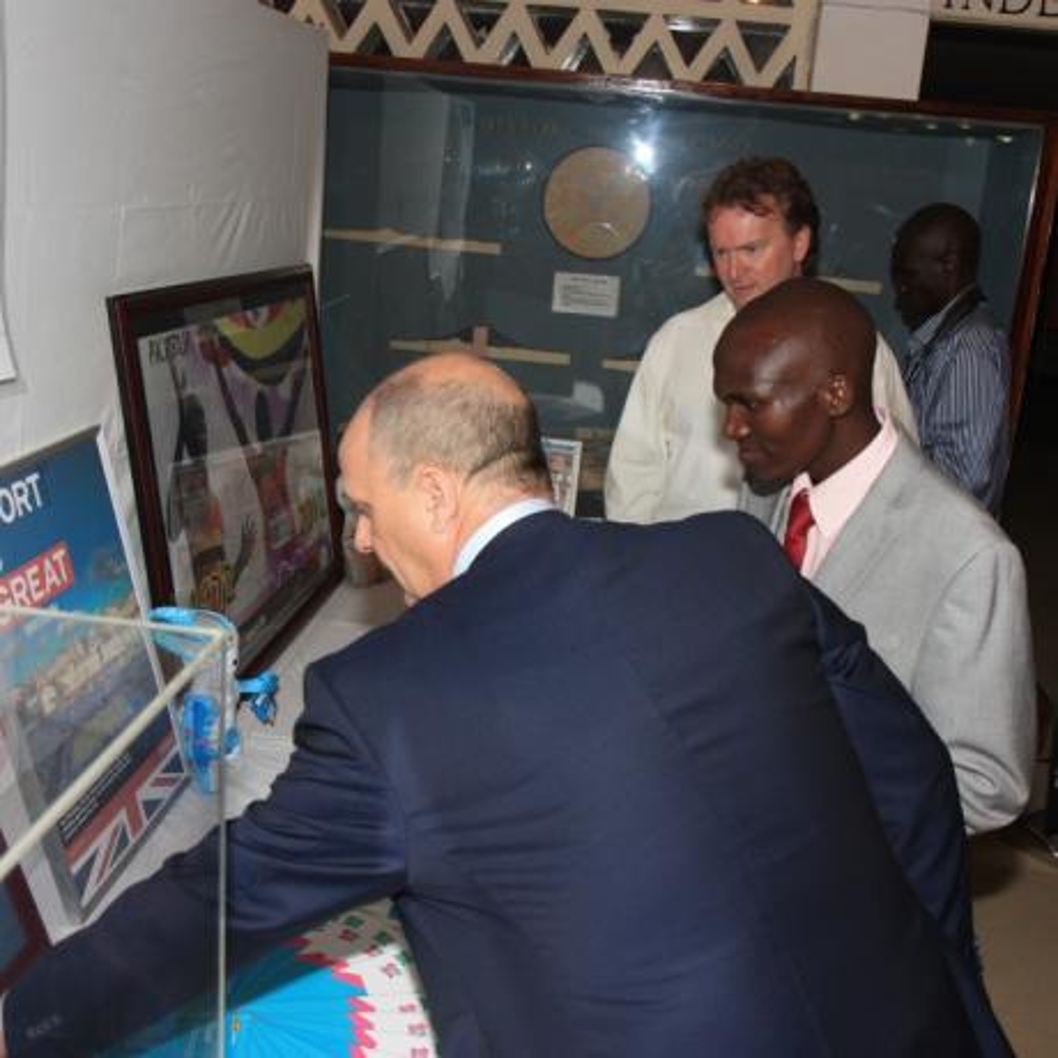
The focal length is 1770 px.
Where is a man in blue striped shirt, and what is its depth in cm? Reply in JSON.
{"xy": [953, 350], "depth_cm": 384.5}
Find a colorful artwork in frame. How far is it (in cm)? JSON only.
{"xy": [228, 447], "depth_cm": 305.6}
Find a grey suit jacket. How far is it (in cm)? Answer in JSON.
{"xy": [939, 622], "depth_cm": 249.4}
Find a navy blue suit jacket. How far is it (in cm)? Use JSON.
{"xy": [571, 824], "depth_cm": 192.2}
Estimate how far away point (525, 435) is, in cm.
214.0
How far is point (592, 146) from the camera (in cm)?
404.9
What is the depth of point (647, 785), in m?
1.940
